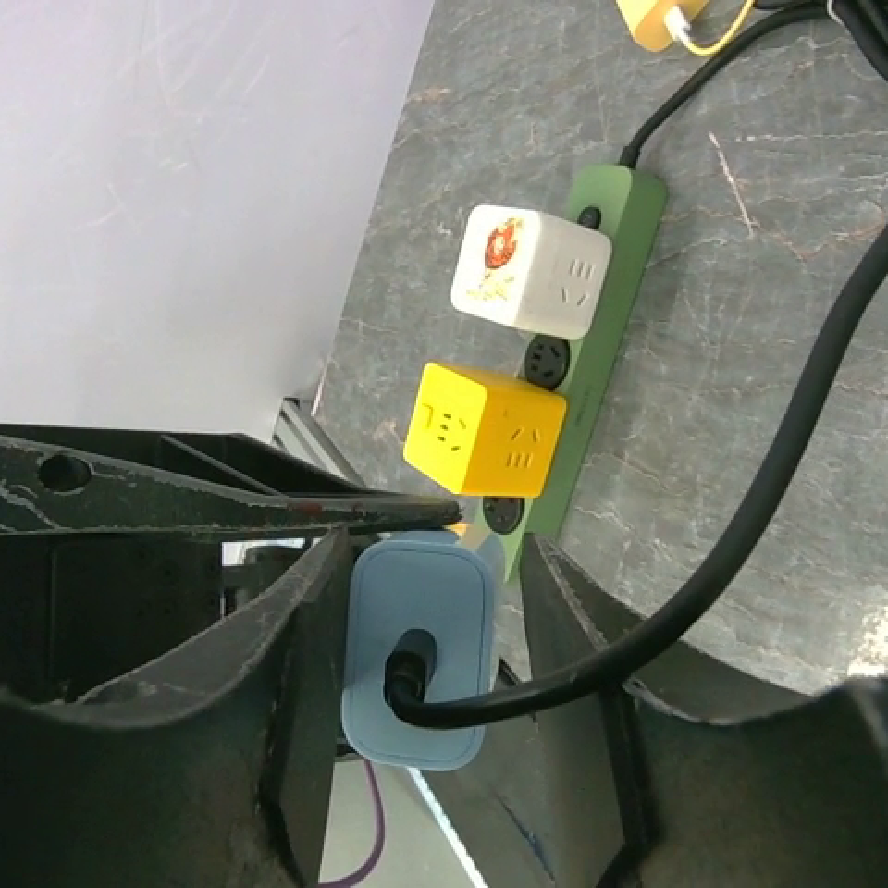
The white plug at pixel (531, 269) is approximately 0.076 m in width.
The white plug at pixel (531, 269) and the yellow plug at pixel (659, 36) sit about 0.162 m from each other.
